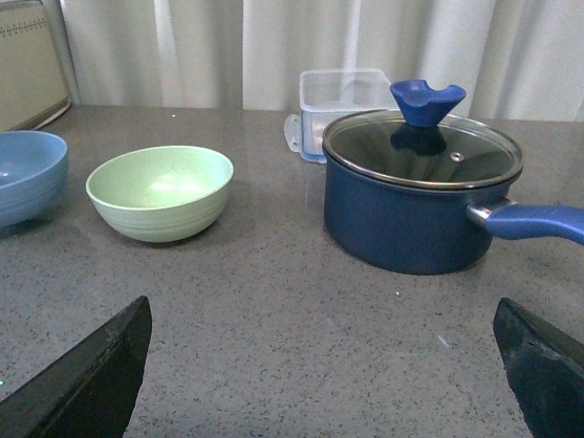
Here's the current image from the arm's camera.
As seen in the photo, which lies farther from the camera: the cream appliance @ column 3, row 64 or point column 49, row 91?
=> Point column 49, row 91 lies farther out.
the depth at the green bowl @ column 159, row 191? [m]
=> Somewhere near 0.436 m.
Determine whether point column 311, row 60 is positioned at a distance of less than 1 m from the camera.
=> Yes.
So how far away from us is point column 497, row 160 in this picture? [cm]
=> Maybe 33.1 cm.
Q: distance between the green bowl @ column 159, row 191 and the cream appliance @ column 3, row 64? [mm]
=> About 338 mm apart.
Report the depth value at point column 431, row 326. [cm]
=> It's 30.1 cm away.
